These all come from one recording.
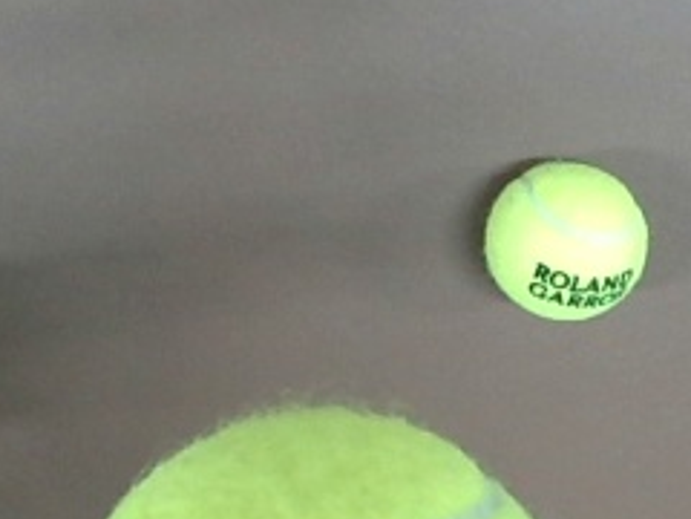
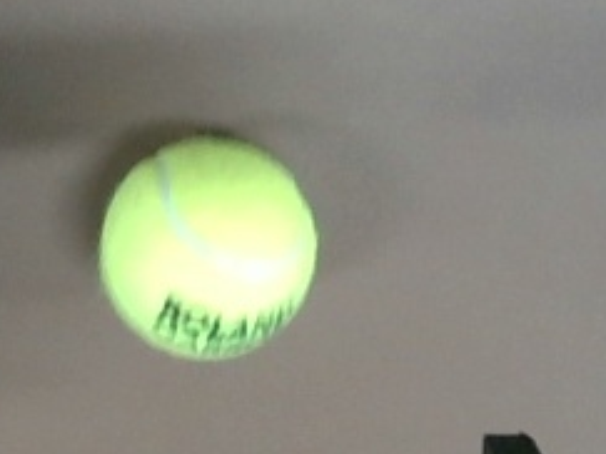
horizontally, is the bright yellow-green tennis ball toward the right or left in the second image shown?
left
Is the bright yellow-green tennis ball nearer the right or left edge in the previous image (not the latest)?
right
